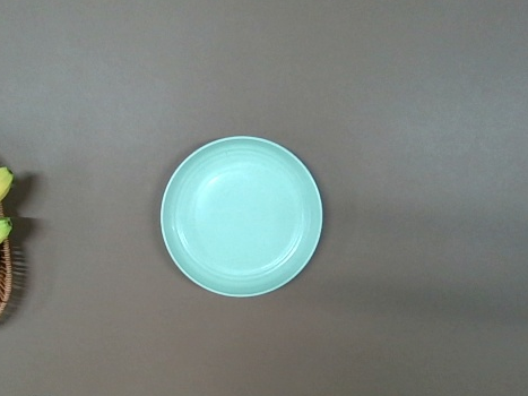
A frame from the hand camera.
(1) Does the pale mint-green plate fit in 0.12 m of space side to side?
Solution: no
